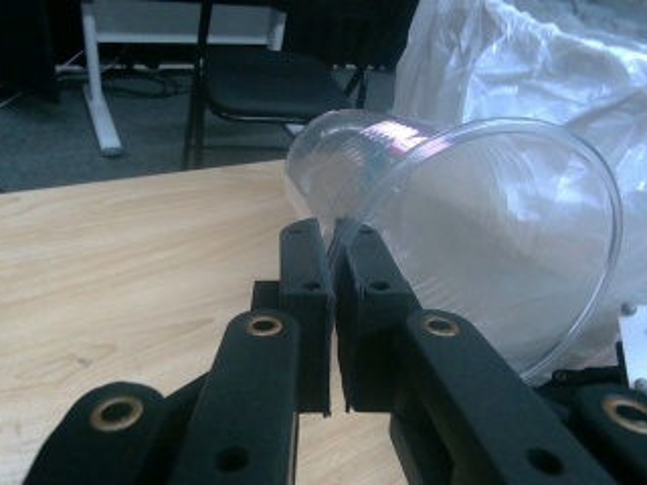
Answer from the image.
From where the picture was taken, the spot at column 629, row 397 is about 0.06 m away.
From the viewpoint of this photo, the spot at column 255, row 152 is 1.60 m away.
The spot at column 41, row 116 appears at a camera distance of 1.55 m.
